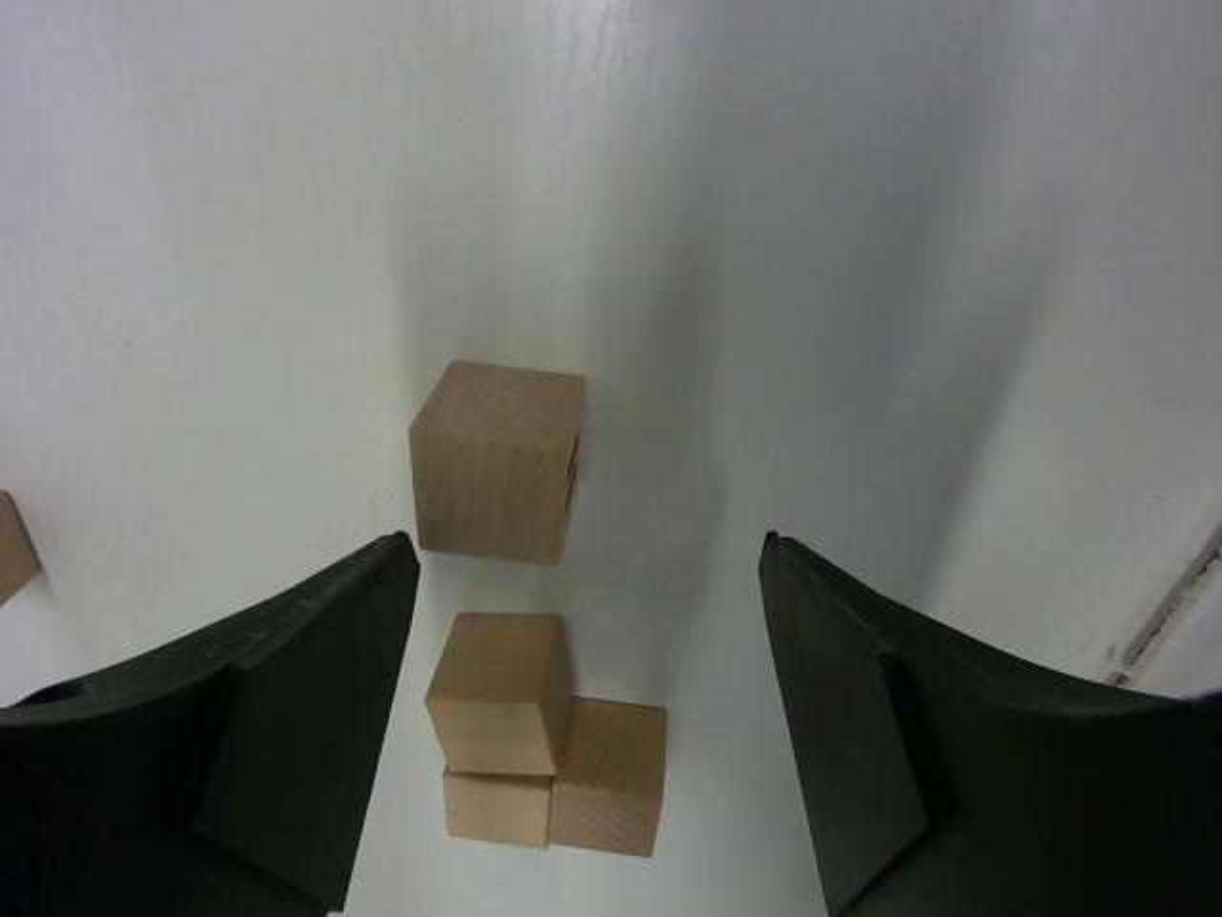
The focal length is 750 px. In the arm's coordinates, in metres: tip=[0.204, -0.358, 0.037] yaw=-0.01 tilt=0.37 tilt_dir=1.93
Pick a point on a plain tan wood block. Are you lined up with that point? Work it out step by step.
Plain tan wood block: pixel (20, 562)
Where the gripper would land: (605, 476)
Offset right in the picture ~ -0.163 m
Offset up in the picture ~ -0.035 m
Picture right, in the arm's axes = (cos(yaw), sin(yaw)) = (cos(-0.01), sin(-0.01)) = (1.000, -0.010)
Picture up, in the arm's axes = (-sin(yaw), cos(yaw)) = (0.010, 1.000)
Move = offset right * picture right + offset up * picture up = -0.163 * (1.000, -0.010) + (-0.035) * (0.010, 1.000) = (-0.163, -0.033) m
New position = tip + move = (0.204, -0.358) + (-0.163, -0.033) = (0.041, -0.391) m
Distance to move = sqrt((-0.163)**2 + (-0.033)**2) = 0.166 m
Lined up (within 0.02 m)? 0.166 >= 0.02, so no
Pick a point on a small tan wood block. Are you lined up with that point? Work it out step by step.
Small tan wood block: pixel (608, 784)
Where the gripper would land: (605, 476)
Offset right in the picture ~ 0.002 m
Offset up in the picture ~ -0.083 m
Picture right, in the arm's axes = (cos(yaw), sin(yaw)) = (cos(-0.01), sin(-0.01)) = (1.000, -0.010)
Picture up, in the arm's axes = (-sin(yaw), cos(yaw)) = (0.010, 1.000)
Move = offset right * picture right + offset up * picture up = 0.002 * (1.000, -0.010) + (-0.083) * (0.010, 1.000) = (0.001, -0.083) m
New position = tip + move = (0.204, -0.358) + (0.001, -0.083) = (0.205, -0.441) m
Distance to move = sqrt(0.001**2 + (-0.083)**2) = 0.083 m
Lined up (within 0.02 m)? 0.083 >= 0.02, so no
